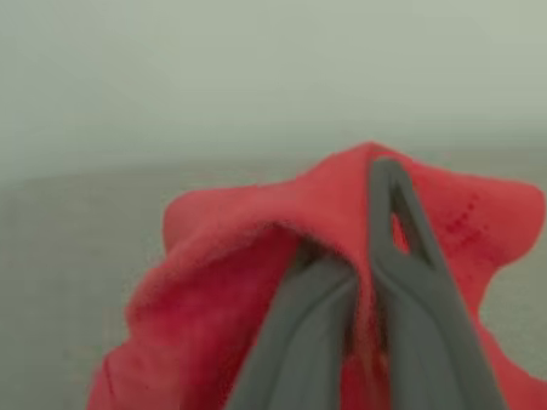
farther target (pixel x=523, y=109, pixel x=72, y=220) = pixel x=523, y=109
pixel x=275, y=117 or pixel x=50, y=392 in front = pixel x=50, y=392
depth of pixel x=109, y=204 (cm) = 31.5
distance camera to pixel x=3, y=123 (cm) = 47.1
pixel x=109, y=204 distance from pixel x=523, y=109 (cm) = 36.2
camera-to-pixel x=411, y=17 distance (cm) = 44.2
